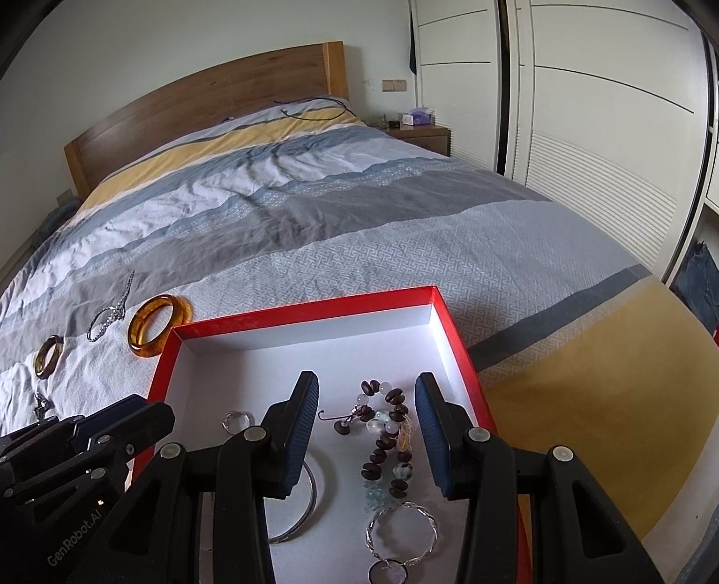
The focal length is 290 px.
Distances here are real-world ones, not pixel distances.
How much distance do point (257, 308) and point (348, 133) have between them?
871mm

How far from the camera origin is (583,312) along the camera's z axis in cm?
19.2

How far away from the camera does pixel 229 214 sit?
1.380 ft

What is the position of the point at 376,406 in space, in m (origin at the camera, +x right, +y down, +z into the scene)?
(0.010, 0.068, 0.163)

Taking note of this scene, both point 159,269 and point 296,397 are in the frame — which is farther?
point 159,269

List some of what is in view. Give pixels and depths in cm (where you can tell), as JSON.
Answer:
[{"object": "dark beaded bracelet", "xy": [388, 436]}, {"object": "small ring", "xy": [236, 420]}, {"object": "thin silver bangle", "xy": [311, 503]}, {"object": "red box", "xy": [313, 310], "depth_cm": 19.2}, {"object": "twisted silver bracelet", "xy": [427, 518]}]

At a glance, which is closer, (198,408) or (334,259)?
(198,408)

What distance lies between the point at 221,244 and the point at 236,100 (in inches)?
56.40

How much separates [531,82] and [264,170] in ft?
3.533

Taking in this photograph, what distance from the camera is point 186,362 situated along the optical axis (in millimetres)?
192

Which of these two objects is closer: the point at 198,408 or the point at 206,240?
the point at 198,408

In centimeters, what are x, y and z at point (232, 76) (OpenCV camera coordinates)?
(-69.9, -119.1, 114.2)

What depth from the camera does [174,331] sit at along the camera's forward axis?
0.615 ft

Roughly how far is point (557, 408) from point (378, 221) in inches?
10.45

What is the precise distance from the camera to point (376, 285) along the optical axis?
0.250 meters

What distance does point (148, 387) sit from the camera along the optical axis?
0.187 m

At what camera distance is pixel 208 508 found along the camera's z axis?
4.83 inches

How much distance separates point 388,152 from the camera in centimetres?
62.3
